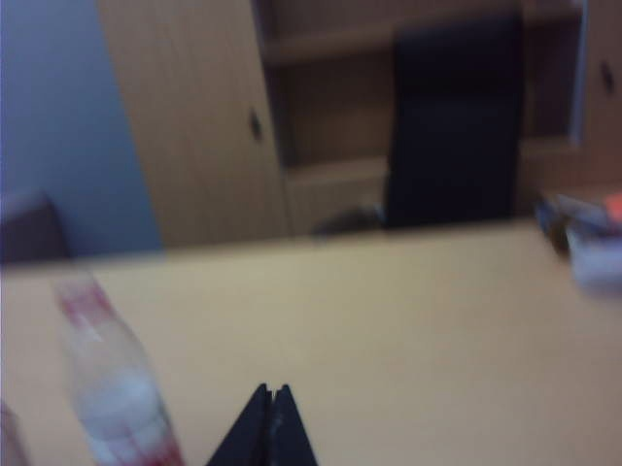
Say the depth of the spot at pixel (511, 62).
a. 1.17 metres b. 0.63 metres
a

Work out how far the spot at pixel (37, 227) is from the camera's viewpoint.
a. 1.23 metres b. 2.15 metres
b

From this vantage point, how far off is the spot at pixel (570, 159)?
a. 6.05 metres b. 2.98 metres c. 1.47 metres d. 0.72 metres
c

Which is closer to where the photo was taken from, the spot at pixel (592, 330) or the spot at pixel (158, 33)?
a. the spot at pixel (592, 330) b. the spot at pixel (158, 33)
a

